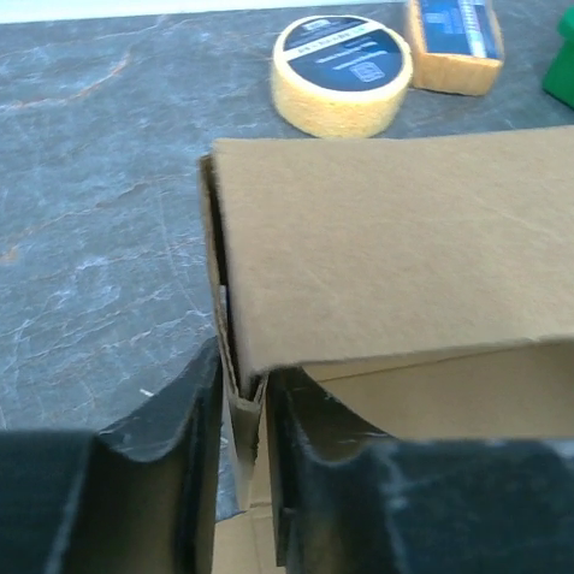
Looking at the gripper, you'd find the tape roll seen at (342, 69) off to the right in this shot.
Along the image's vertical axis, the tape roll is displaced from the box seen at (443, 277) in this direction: up.
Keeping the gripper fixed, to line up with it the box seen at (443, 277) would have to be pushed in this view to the left.
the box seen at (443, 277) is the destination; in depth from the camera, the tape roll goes closer
